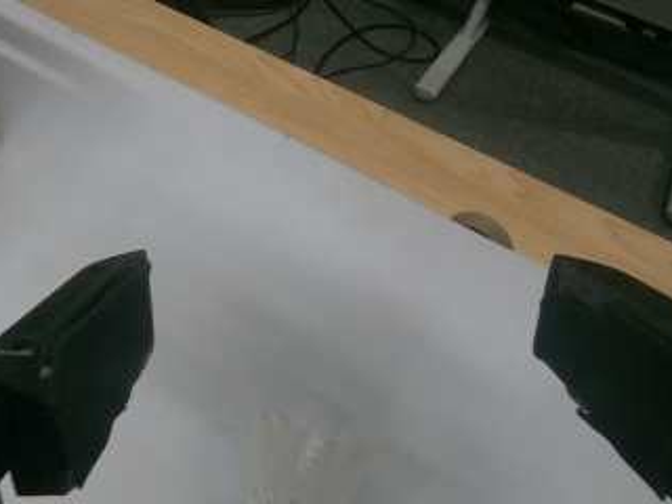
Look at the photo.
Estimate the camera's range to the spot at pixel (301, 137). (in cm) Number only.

35.6

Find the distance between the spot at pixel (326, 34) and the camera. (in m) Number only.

1.452

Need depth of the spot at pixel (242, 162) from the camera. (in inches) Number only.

12.0

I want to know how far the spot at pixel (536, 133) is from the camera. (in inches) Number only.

53.8

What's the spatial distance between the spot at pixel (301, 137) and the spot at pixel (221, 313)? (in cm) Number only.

16.8

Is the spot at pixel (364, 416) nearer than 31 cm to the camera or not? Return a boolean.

True

